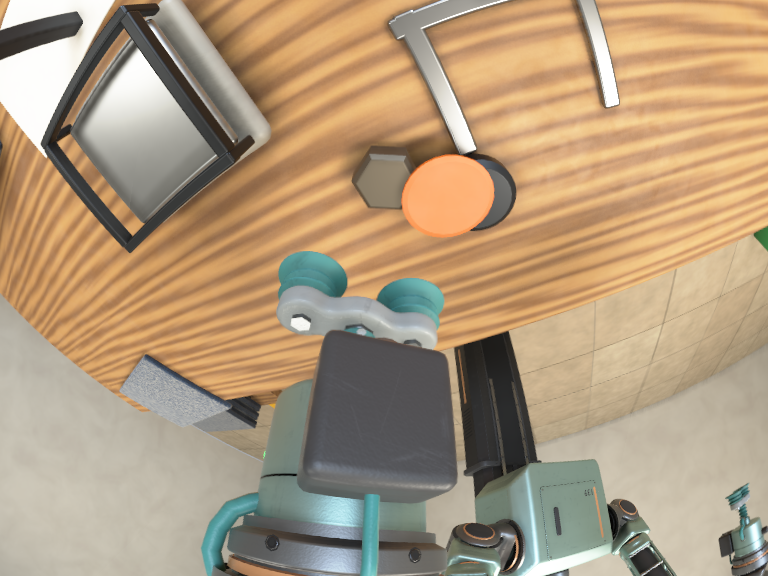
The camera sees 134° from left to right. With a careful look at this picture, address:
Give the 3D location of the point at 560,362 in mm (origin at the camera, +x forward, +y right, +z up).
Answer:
(2040, 1236, -521)

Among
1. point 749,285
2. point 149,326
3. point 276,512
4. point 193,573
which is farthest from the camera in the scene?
point 193,573

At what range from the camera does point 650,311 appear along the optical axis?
1.668 m

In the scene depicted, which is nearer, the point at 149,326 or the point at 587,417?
the point at 149,326

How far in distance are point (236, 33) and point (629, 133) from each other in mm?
492

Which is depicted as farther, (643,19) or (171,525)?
(171,525)

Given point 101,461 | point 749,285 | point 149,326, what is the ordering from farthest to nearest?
point 101,461, point 749,285, point 149,326

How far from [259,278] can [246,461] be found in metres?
4.401

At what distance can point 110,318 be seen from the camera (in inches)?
24.46

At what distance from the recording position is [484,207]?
0.372m

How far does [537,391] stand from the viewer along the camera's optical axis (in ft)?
7.623

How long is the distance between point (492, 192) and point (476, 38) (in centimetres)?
17.9

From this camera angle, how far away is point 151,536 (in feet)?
6.984

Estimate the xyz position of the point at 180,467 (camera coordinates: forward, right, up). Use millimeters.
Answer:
(2890, -2340, -2064)

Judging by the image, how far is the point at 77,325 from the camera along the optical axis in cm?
66.2

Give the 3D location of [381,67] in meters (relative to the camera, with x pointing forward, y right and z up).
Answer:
(0.296, -0.003, 0.234)

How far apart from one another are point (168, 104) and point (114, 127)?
9.0 centimetres

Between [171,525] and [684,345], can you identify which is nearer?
[684,345]

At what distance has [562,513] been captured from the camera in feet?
1.724

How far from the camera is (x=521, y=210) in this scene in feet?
1.350

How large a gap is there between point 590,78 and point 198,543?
15.104 ft

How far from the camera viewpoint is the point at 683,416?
7.897ft

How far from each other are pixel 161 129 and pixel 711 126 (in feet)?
2.389
